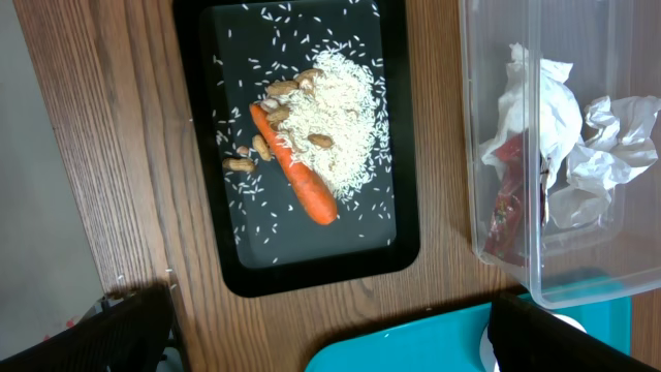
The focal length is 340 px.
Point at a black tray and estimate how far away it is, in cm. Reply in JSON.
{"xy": [313, 254], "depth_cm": 34.5}
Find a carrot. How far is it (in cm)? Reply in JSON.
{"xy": [315, 197], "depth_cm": 31.1}
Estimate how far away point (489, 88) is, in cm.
32.5
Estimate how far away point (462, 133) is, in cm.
35.0
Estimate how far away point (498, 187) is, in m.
0.338
